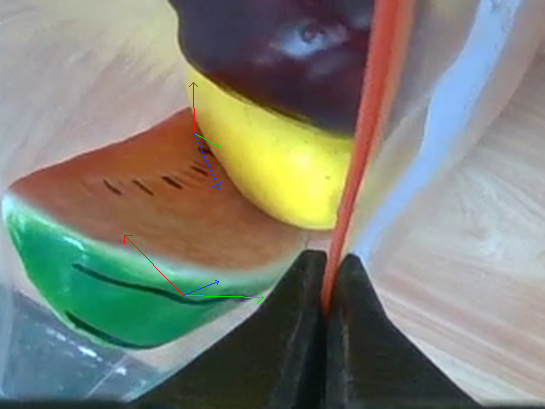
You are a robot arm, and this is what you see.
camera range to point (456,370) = 40.2 cm
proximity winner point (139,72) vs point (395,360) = point (395,360)
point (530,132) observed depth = 34.4 cm
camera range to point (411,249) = 38.7 cm
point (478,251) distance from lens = 37.4 cm
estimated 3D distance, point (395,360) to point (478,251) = 29.5 cm
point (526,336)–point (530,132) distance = 10.7 cm
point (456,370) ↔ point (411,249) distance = 7.2 cm
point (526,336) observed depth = 38.1 cm
